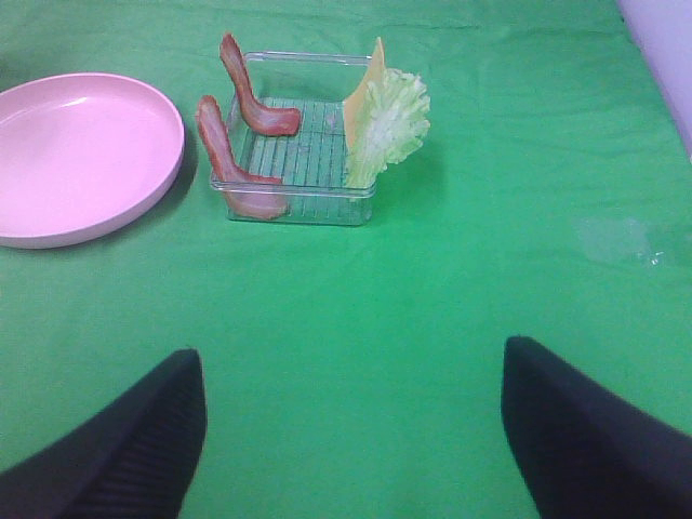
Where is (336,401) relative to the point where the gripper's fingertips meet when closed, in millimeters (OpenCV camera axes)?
(-6, 77, 241)

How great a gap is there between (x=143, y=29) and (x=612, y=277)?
1.860ft

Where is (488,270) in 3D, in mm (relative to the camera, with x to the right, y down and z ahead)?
(115, 25, 435)

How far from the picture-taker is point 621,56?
0.638 m

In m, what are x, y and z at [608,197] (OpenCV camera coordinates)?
(0.238, -0.038, 0.493)

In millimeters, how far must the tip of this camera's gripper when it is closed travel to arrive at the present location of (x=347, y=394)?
256

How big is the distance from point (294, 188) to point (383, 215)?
0.086 meters

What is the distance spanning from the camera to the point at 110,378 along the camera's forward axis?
367mm

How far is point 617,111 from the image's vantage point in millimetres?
572

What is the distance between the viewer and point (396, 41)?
644 mm

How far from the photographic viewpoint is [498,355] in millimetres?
387

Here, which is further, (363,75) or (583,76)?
(583,76)

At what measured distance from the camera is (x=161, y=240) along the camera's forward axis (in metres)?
0.443

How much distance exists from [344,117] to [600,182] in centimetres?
25.2

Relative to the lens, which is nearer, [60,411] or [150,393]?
[150,393]

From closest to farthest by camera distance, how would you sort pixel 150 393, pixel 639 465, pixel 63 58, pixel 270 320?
pixel 639 465 → pixel 150 393 → pixel 270 320 → pixel 63 58

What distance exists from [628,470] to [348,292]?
347 millimetres

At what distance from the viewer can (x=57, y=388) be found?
362mm

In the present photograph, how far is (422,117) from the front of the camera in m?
0.421

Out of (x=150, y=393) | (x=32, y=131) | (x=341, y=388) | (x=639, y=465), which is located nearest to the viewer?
(x=639, y=465)

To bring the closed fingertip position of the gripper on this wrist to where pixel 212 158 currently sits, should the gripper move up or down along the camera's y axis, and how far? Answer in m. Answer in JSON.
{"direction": "up", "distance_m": 0.095}

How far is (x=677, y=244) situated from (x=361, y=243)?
0.266 m

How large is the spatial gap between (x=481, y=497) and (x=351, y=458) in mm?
80

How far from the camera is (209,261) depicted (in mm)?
432

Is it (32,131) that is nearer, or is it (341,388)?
(341,388)

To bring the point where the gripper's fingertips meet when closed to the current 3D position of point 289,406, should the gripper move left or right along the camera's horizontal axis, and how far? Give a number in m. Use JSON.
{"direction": "left", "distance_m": 0.037}

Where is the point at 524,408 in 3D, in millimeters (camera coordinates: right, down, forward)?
(36, 34, 108)
